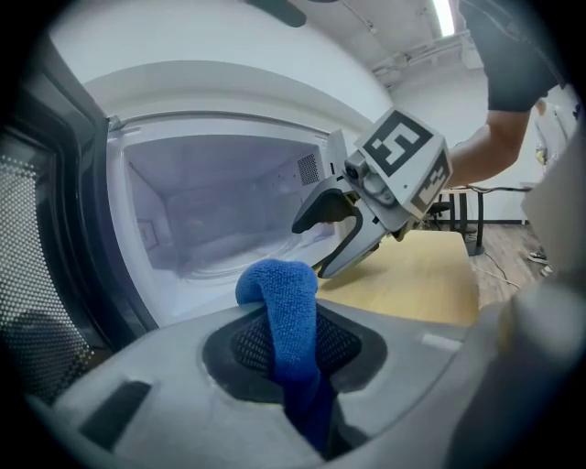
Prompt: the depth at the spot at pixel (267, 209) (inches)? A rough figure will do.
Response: About 17 inches from the camera.

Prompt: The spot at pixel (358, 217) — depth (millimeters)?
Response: The depth is 145 millimeters.

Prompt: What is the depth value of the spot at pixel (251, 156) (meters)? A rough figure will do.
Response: Close to 0.24 meters.

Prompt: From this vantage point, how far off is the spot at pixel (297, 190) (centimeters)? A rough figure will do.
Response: 31 centimeters, roughly.

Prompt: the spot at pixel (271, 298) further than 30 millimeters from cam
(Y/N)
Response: Y.

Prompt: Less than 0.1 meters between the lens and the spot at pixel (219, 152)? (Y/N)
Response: N.

